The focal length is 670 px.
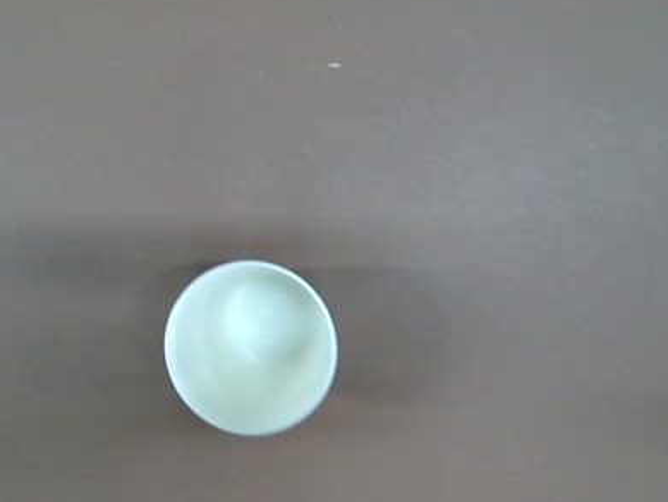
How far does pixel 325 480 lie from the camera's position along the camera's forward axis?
36.9 cm

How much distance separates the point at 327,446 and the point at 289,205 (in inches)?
5.34

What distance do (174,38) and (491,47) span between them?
0.168m

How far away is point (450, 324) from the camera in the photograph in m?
0.361

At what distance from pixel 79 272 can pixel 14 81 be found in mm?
110

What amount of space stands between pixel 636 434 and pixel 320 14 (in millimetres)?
284

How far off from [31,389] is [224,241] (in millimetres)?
142

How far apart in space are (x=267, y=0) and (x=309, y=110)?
62 mm

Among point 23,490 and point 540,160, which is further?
point 23,490

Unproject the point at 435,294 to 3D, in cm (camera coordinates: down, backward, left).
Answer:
(2.4, -36.1, -5.5)

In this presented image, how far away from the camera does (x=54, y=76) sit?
36.7 centimetres

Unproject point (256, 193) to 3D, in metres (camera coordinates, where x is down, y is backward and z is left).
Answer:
(-0.031, -0.364, 0.042)

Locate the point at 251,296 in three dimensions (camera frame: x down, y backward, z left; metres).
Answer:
(0.025, -0.364, 0.045)

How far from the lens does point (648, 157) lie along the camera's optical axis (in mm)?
352

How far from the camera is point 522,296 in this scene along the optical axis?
35.8 cm

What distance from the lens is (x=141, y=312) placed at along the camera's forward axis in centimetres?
37.1

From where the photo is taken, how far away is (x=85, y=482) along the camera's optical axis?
37.7cm

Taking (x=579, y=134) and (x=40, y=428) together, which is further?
(x=40, y=428)

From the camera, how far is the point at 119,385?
37.3cm

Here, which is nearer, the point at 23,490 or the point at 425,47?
the point at 425,47

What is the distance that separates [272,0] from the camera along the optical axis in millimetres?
359
